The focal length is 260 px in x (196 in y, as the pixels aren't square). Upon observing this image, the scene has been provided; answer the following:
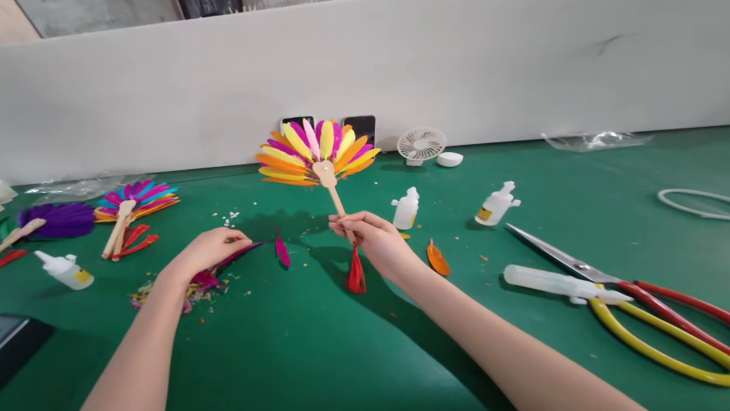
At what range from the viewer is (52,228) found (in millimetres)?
371

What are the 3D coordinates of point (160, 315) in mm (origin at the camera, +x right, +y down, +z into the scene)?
(-206, 153, 231)

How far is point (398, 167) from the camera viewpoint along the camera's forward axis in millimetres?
689

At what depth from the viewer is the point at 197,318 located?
0.292m

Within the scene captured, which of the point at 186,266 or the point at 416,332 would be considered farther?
the point at 416,332

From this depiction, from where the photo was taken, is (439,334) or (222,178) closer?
(439,334)

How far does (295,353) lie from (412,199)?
0.981 ft

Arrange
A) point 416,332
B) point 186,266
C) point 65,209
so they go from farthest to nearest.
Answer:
point 65,209 → point 416,332 → point 186,266

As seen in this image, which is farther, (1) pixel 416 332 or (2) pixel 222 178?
(2) pixel 222 178

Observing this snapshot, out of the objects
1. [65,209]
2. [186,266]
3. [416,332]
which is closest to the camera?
[186,266]

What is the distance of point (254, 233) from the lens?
429 millimetres

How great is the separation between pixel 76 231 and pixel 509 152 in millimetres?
1010

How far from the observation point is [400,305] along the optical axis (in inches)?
13.94

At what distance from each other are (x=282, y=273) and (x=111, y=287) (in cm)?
26.1

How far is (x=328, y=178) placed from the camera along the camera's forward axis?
0.363 meters

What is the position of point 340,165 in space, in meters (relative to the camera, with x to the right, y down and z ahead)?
(-0.034, -0.075, 0.376)

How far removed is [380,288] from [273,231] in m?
0.201

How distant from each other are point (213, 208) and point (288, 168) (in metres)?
0.258

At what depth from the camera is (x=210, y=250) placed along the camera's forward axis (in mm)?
305

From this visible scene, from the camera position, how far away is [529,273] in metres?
0.393

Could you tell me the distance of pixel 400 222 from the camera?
1.533 ft

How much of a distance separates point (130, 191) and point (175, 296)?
400 millimetres

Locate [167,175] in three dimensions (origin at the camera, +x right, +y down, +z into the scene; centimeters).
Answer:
(-51.5, -10.1, 57.6)
